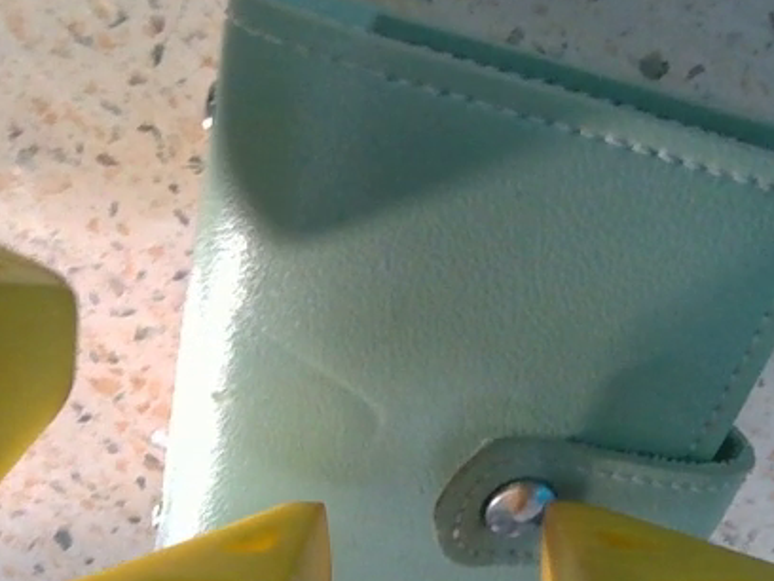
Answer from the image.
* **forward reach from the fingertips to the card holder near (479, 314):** 0.4 inches
